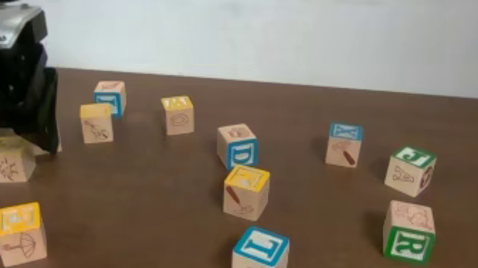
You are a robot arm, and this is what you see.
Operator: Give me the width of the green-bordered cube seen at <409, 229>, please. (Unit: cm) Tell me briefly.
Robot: 3.6 cm
